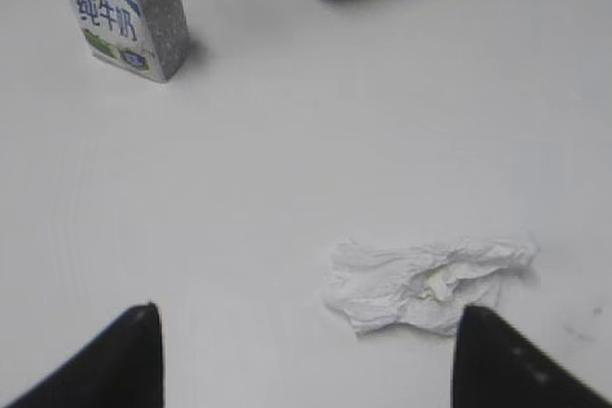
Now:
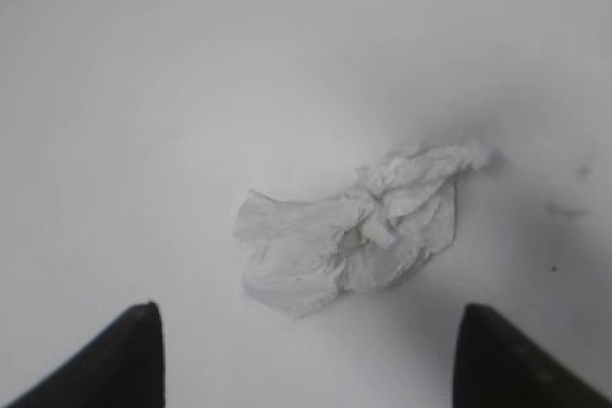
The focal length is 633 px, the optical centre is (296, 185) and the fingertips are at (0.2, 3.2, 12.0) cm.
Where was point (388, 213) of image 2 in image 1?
[450, 278]
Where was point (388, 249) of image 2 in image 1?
[444, 303]
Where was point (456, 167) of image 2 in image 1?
[511, 253]
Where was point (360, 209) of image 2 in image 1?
[433, 259]
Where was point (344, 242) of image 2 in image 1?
[413, 282]
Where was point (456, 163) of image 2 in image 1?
[511, 251]
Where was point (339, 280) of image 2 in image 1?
[400, 310]
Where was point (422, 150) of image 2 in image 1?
[487, 237]
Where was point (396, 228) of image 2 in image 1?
[454, 292]
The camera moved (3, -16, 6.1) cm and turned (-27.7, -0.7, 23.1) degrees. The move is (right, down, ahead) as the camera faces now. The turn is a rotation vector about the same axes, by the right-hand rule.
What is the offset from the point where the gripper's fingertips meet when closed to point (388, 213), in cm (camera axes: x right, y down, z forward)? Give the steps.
In image 1: (450, 278)
Lens distortion: small
With the camera's turn undone = (450, 278) rotated by (27.7, 0.7, -23.1) degrees = (431, -106)
Parallax in y = -106 - 213 = -319 px
Pixels from centre = -106 - 185 = -291 px
Depth = (focal length * move down - pixels from centre * move ahead) / parallax = (633 * (-16) - (-291) * 6.1) / (-319) = (-10128 - (-1775.1)) / (-319) = -8352.9 / (-319) = 26.2 cm
Right of the camera = (x - centre x) * depth / focal length = (388 - 296) * 26.2 / 633 = 3.8 cm
Down from the camera = (y - centre y) * depth / focal length = (213 - 185) * 26.2 / 633 = 1.2 cm
From the fingertips = (right, down, depth) - fingertips = (3.8, 1.2, 26.2) - (0.2, 3.2, 12.0) = (3.6, -2.0, 14.2) cm
Would the fingertips close on that exact spot? no
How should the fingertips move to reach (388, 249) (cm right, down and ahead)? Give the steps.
In image 1: (444, 303)
Lens distortion: small
With the camera's turn undone = (444, 303) rotated by (27.7, 0.7, -23.1) degrees = (432, -77)
Parallax in y = -77 - 249 = -326 px
Pixels from centre = -77 - 185 = -262 px
Depth = (focal length * move down - pixels from centre * move ahead) / parallax = (633 * (-16) - (-262) * 6.1) / (-326) = (-10128 - (-1598.2)) / (-326) = -8529.8 / (-326) = 26.2 cm
Right of the camera = (x - centre x) * depth / focal length = (388 - 296) * 26.2 / 633 = 3.8 cm
Down from the camera = (y - centre y) * depth / focal length = (249 - 185) * 26.2 / 633 = 2.6 cm
From the fingertips = (right, down, depth) - fingertips = (3.8, 2.6, 26.2) - (0.2, 3.2, 12.0) = (3.6, -0.6, 14.2) cm
Would the fingertips close on that exact spot? no
